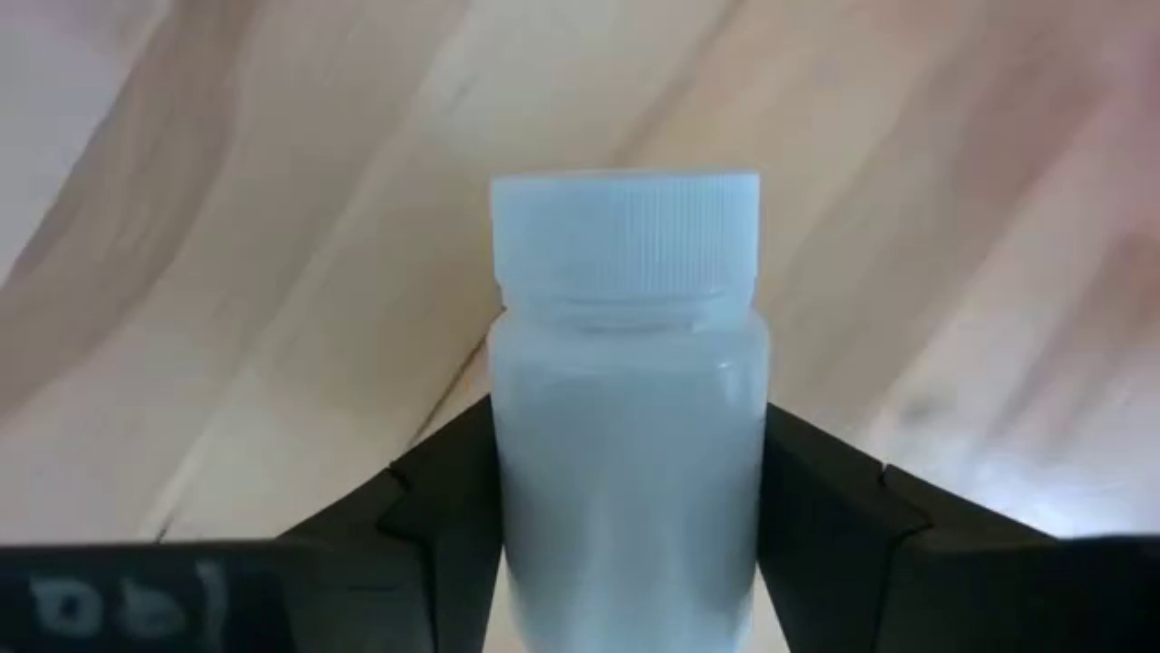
Query: Which is nearer to bumping into the bottom border of the picture: the ribbed cap at pixel (609, 236) or the bottle at pixel (626, 338)?
Result: the bottle
Query: Counting pixel rows from the top of the image, which of the ribbed cap at pixel (609, 236) or the bottle at pixel (626, 338) has the higher row index?
Result: the bottle
